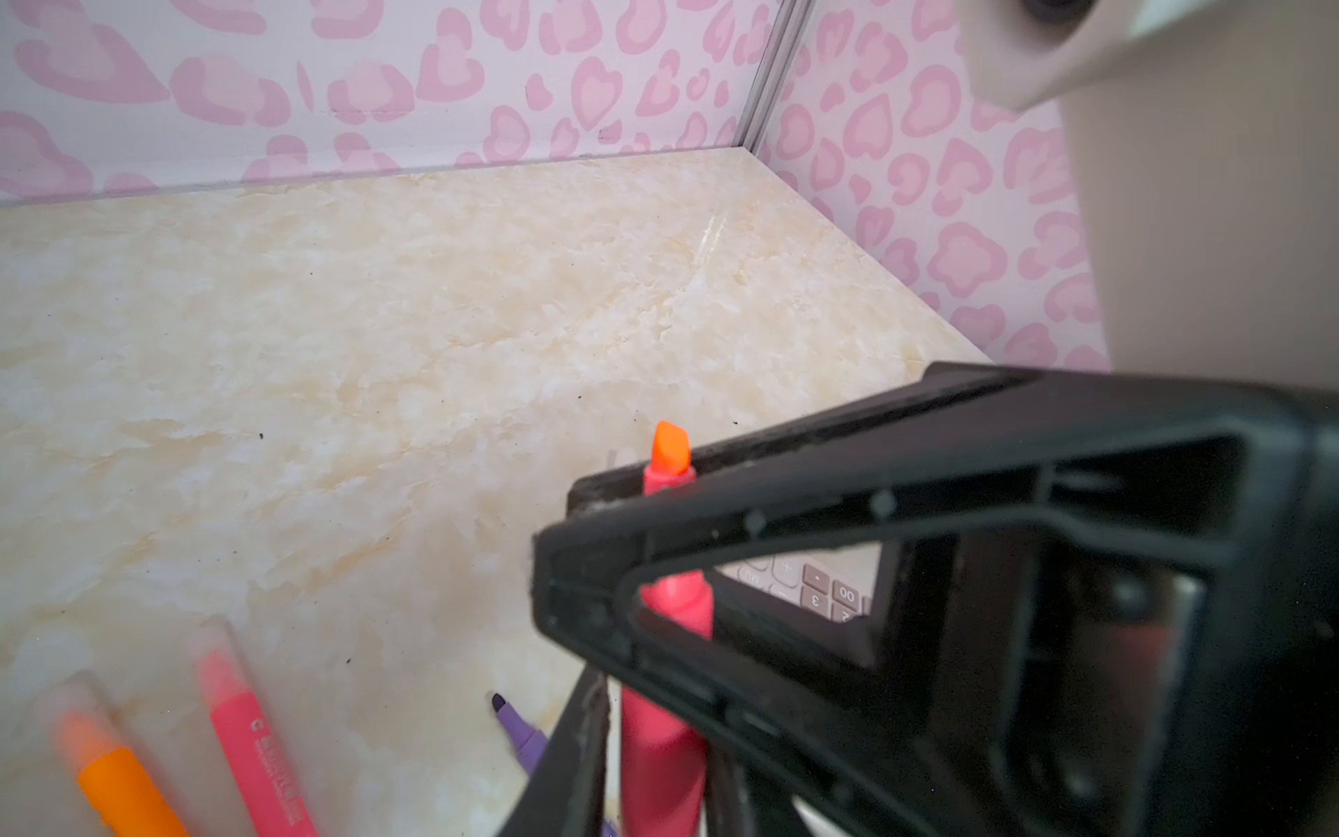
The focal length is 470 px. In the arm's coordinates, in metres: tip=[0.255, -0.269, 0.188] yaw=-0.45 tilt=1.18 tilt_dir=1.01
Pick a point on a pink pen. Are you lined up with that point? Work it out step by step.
Pink pen: pixel (253, 754)
Going straight down, the gripper lands at: (647, 689)
Offset right in the picture: about -0.126 m
Offset up in the picture: about 0.006 m (as if seen from straight overhead; perspective puts the point's pixel below the landing spot)
Picture right, in the arm's axes = (cos(yaw), sin(yaw)) = (cos(-0.45), sin(-0.45)) = (0.900, -0.435)
Picture up, in the arm's axes = (-sin(yaw), cos(yaw)) = (0.435, 0.900)
Move = offset right * picture right + offset up * picture up = -0.126 * (0.900, -0.435) + 0.006 * (0.435, 0.900) = (-0.111, 0.060) m
New position = tip + move = (0.255, -0.269) + (-0.111, 0.060) = (0.144, -0.209) m
Length of the move = sqrt((-0.111)^2 + 0.060^2) = 0.126 m
Lined up (within 0.02 m)? 0.126 >= 0.02, so no
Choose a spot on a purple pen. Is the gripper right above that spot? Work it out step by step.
Purple pen: pixel (527, 739)
Going straight down, the gripper lands at: (647, 689)
Offset right in the picture: about -0.015 m
Offset up in the picture: about 0.014 m (as if seen from straight overhead; perspective puts the point's pixel below the landing spot)
Picture right, in the arm's axes = (cos(yaw), sin(yaw)) = (cos(-0.45), sin(-0.45)) = (0.900, -0.435)
Picture up, in the arm's axes = (-sin(yaw), cos(yaw)) = (0.435, 0.900)
Move = offset right * picture right + offset up * picture up = -0.015 * (0.900, -0.435) + 0.014 * (0.435, 0.900) = (-0.007, 0.019) m
New position = tip + move = (0.255, -0.269) + (-0.007, 0.019) = (0.248, -0.250) m
Length of the move = sqrt((-0.007)^2 + 0.019^2) = 0.02025 m
Lined up (within 0.02 m)? 0.02025 >= 0.02, so no
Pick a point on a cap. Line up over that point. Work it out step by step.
Cap: pixel (220, 678)
Going straight down, the gripper lands at: (647, 689)
Offset right in the picture: about -0.151 m
Offset up in the picture: about 0.032 m
Picture right, in the arm's axes = (cos(yaw), sin(yaw)) = (cos(-0.45), sin(-0.45)) = (0.900, -0.435)
Picture up, in the arm's axes = (-sin(yaw), cos(yaw)) = (0.435, 0.900)
Move = offset right * picture right + offset up * picture up = -0.151 * (0.900, -0.435) + 0.032 * (0.435, 0.900) = (-0.122, 0.094) m
New position = tip + move = (0.255, -0.269) + (-0.122, 0.094) = (0.133, -0.175) m
Length of the move = sqrt((-0.122)^2 + 0.094^2) = 0.154 m
Lined up before moving (within 0.02 m)? 0.154 >= 0.02, so no
